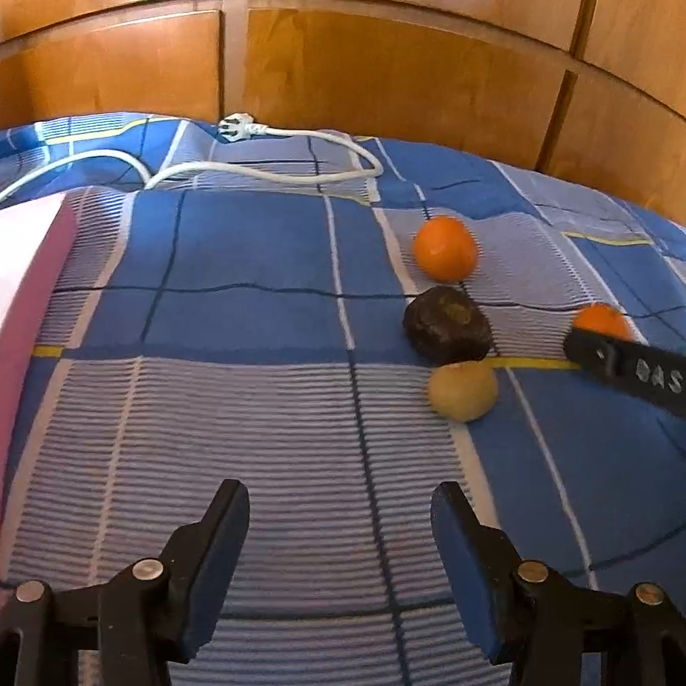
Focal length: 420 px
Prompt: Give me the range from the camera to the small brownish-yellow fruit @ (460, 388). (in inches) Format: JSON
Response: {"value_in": 6.1}

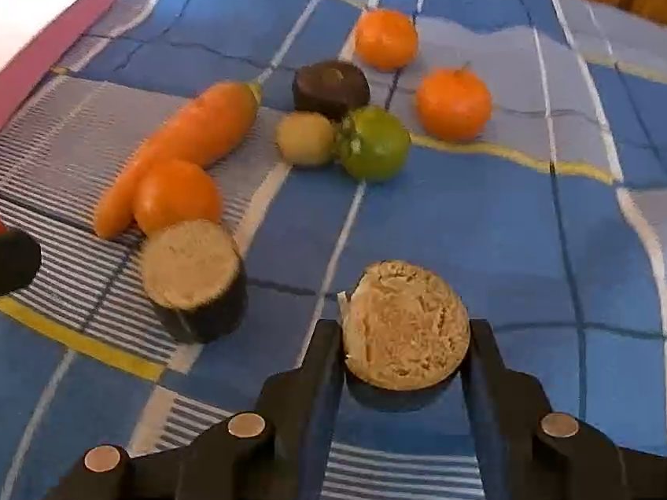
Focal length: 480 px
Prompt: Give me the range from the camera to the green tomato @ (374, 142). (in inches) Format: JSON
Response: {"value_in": 7.7}

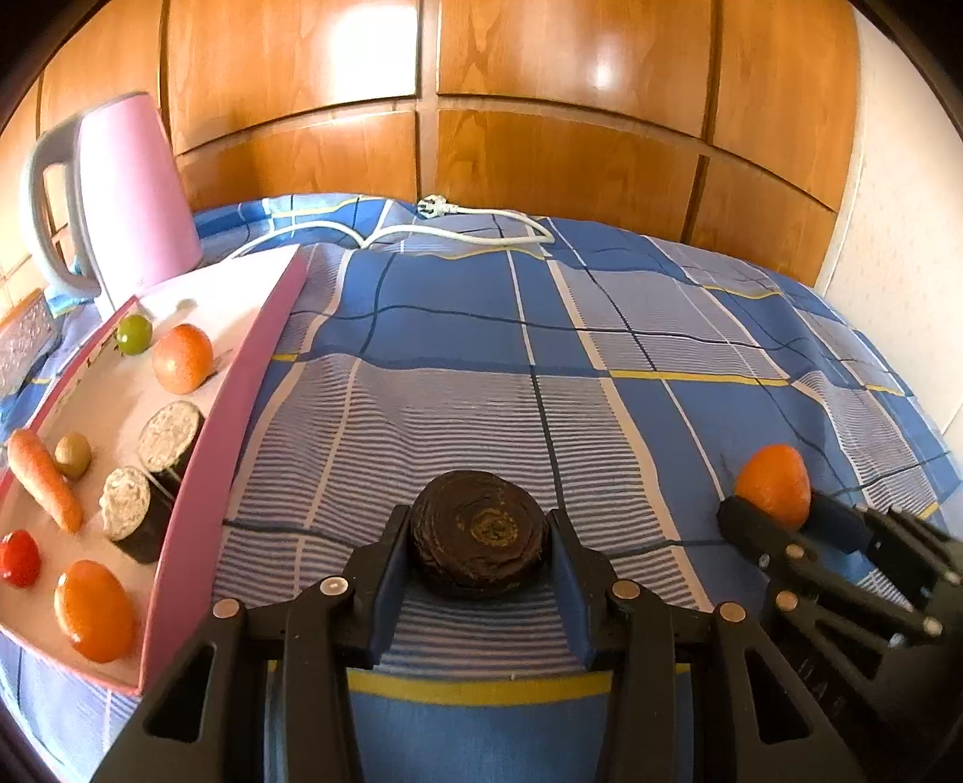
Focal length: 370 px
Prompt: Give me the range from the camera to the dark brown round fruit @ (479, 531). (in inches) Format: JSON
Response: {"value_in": 4.0}

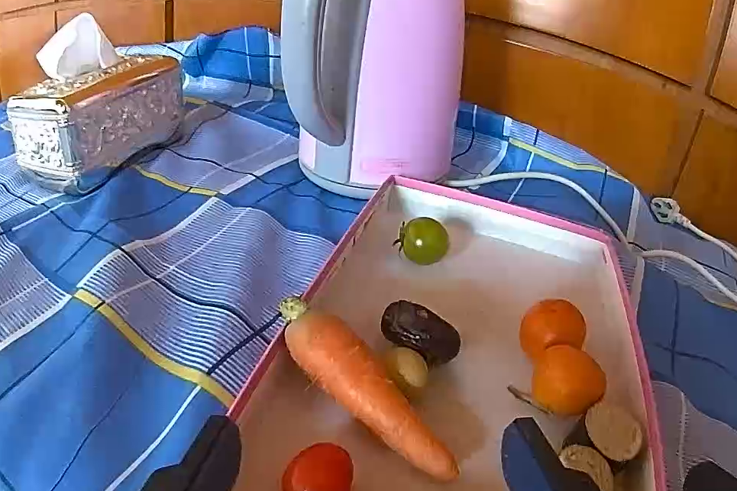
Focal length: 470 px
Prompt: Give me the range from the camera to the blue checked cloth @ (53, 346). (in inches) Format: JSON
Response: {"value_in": 8.6}

